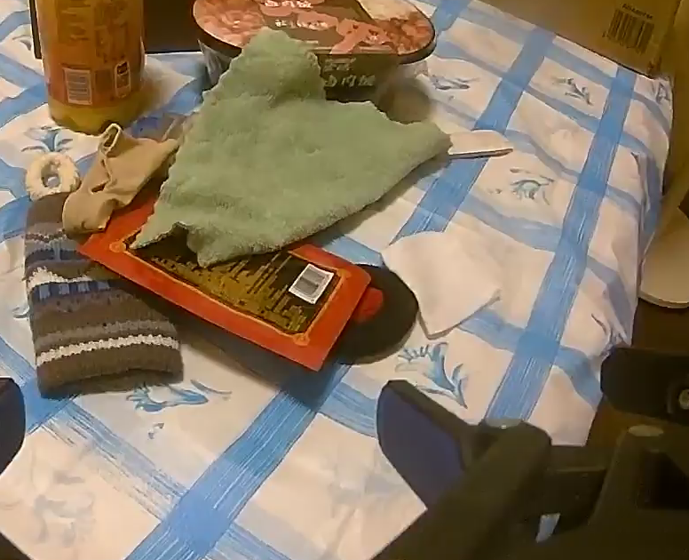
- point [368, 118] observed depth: 0.52 meters
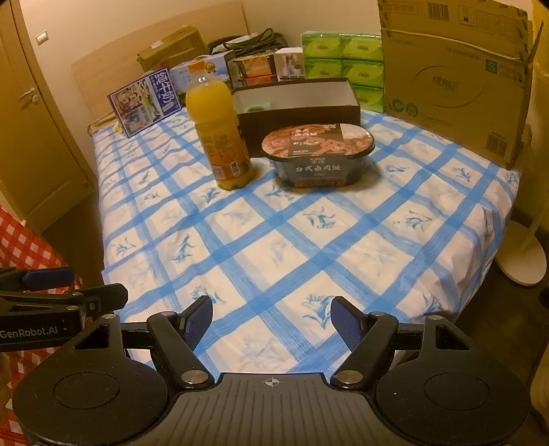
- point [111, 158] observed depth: 0.85 meters
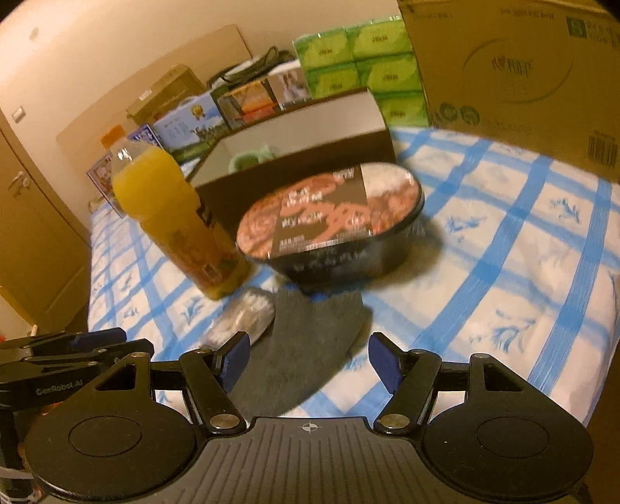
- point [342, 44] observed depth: 0.47 meters
